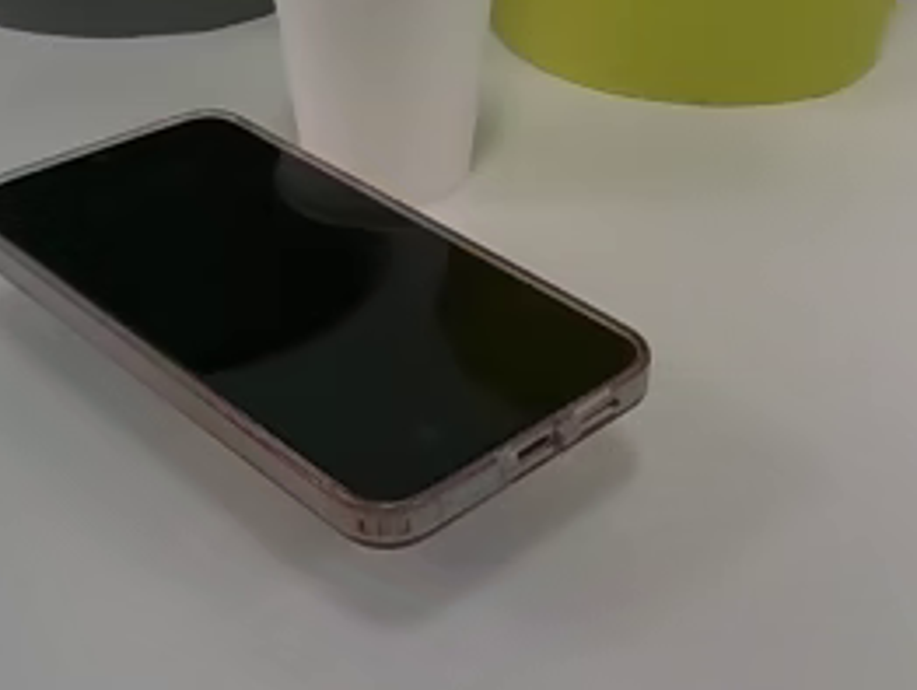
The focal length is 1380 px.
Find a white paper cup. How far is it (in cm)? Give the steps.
Location: (386, 15)
Opposite edges: (283, 20), (480, 50)
Span in pixels = √((480 - 283)² + (50 - 20)²) = 199 px
Physical span ≈ 5.6 cm
Depth = focal length · physical span / span in pixels = 1380 · 5.6 / 199 = 38.8 cm
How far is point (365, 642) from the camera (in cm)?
26.7
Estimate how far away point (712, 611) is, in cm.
28.2
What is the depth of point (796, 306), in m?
0.384
